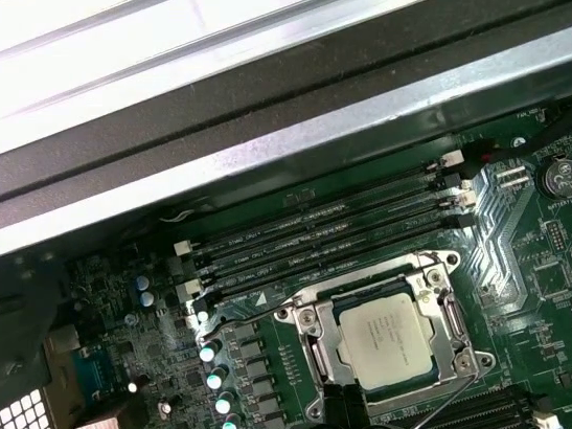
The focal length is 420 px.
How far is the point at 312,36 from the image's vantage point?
0.248 ft

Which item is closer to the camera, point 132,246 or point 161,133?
point 161,133

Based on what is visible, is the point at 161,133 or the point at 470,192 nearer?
the point at 161,133

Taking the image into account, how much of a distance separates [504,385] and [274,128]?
208mm

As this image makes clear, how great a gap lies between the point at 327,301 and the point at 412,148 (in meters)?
0.091

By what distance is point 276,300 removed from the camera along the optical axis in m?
0.224

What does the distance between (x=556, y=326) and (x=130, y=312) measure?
0.227 metres

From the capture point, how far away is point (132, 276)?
0.759 ft

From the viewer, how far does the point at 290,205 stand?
0.223 metres

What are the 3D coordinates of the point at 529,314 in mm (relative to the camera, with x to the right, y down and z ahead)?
(127, 52, 214)

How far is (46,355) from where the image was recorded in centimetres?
20.5

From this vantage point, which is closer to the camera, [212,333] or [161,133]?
[161,133]

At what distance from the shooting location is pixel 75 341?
0.681 feet

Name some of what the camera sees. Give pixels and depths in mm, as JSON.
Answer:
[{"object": "locking levers", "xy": [447, 399], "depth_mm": 215}]

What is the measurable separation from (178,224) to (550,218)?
7.78 inches

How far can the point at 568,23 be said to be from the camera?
2.85 inches

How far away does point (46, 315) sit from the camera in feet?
0.587

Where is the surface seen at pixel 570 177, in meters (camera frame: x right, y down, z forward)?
(0.144, -0.019, 0.208)
